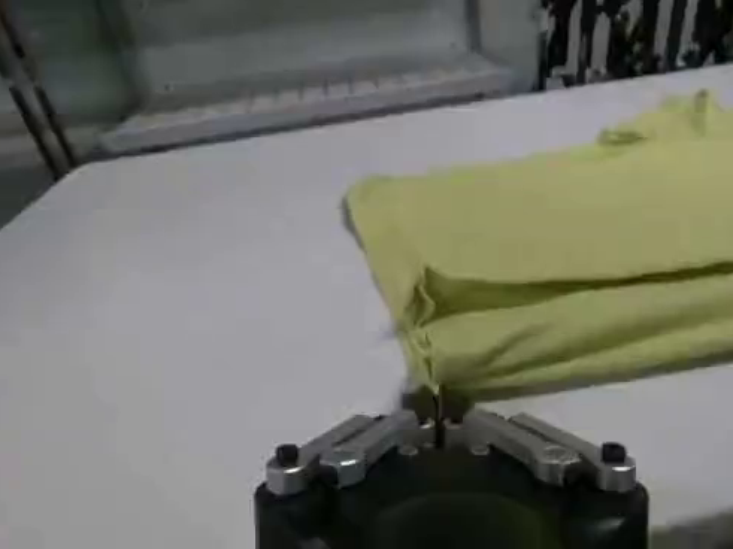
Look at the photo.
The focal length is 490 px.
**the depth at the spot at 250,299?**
About 13.3 in.

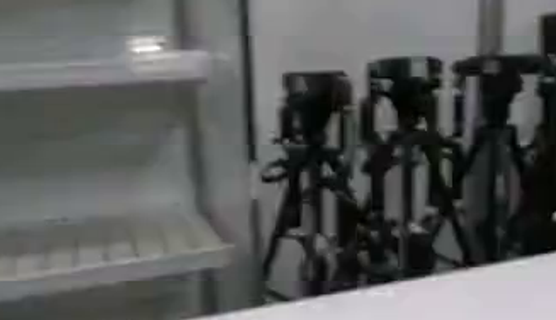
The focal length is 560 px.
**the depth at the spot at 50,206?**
About 51.5 in.

